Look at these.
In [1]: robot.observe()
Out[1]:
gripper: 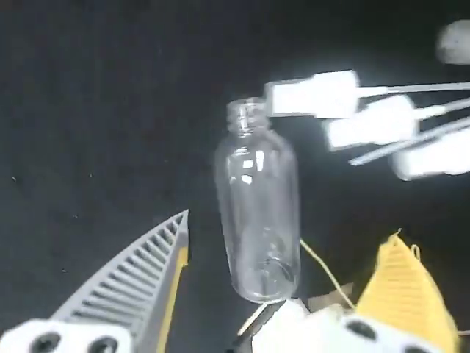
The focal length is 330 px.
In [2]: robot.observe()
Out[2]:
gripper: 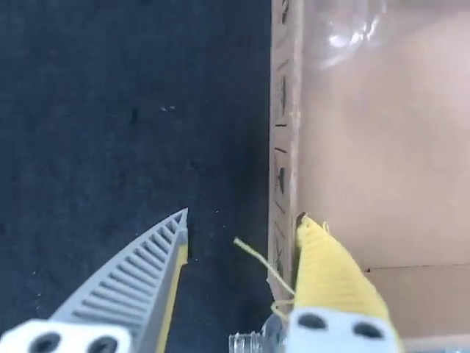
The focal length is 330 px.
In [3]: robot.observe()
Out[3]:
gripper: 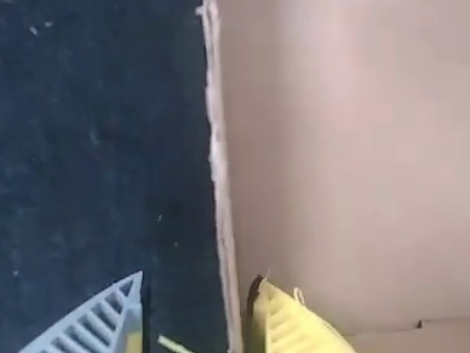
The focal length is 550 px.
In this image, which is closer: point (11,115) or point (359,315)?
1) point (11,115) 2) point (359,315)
1

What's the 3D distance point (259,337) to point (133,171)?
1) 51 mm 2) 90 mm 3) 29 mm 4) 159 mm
1

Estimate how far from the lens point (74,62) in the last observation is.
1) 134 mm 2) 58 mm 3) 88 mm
1

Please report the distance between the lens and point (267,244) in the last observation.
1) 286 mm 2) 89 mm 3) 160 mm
3

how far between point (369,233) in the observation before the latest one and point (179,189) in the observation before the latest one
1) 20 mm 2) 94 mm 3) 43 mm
2

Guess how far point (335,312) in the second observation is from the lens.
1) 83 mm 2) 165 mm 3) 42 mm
1

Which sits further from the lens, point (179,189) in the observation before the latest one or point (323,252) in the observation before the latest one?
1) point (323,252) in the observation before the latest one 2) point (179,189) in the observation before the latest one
2

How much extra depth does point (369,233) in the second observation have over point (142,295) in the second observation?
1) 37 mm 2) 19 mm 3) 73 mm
3

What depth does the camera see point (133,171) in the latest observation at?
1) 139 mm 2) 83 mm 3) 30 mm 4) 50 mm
1

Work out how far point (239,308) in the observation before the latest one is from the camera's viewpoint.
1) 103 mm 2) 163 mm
2

